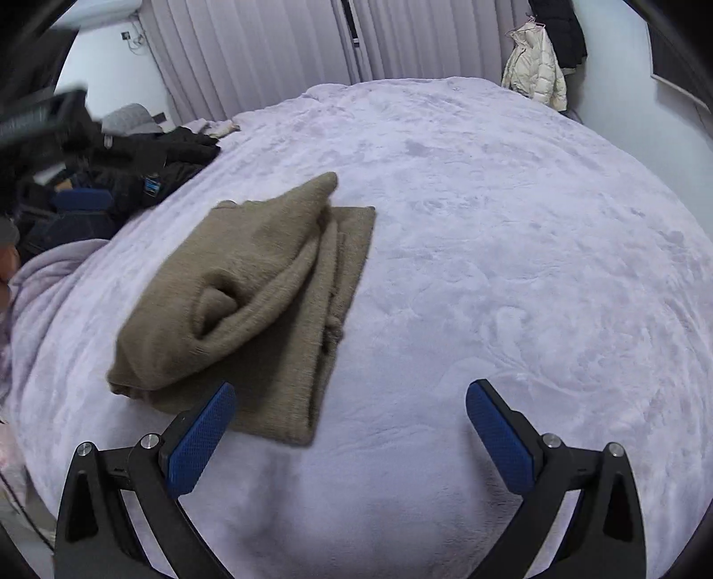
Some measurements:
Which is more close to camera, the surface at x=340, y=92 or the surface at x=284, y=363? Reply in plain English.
Looking at the surface at x=340, y=92 and the surface at x=284, y=363, what sits nearer the lens is the surface at x=284, y=363.
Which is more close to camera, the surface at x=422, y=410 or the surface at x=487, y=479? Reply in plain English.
Looking at the surface at x=422, y=410 and the surface at x=487, y=479, what sits nearer the lens is the surface at x=487, y=479.
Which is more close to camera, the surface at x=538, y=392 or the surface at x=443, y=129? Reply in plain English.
Looking at the surface at x=538, y=392 and the surface at x=443, y=129, what sits nearer the lens is the surface at x=538, y=392.
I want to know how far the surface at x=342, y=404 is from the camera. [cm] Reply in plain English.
Seen from the camera, the surface at x=342, y=404 lies at a depth of 15.2 cm.
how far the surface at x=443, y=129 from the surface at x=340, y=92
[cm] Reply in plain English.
The straight-line distance between the surface at x=443, y=129 and the surface at x=340, y=92 is 80.8 cm.
